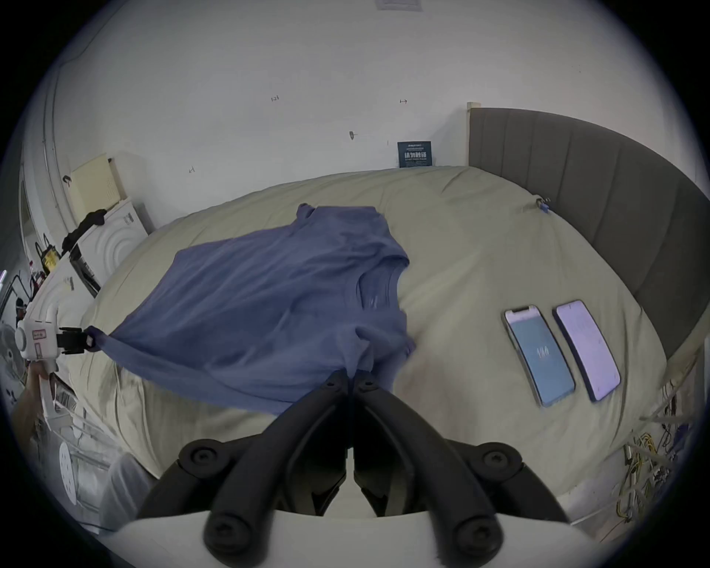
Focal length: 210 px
**Looking at this photo, what's the depth of pixel (176, 228), in cm?**
82.9

**Pixel (400, 379) is how far from pixel (376, 198), in cm?**
50.6

**how far is it pixel (400, 208) to pixel (464, 169)
Give it in cm.**
50.1

**Which one is deeper in the image, pixel (464, 169) or pixel (450, 138)?**
pixel (450, 138)

**How long would a straight line from pixel (378, 128) to pixel (176, 228) be, in cm?**
116.2

**Compare the depth of pixel (376, 198) and pixel (400, 208); which is closer to the camera?**
pixel (400, 208)

**Quick one: depth of pixel (378, 128), in cm?**
84.1

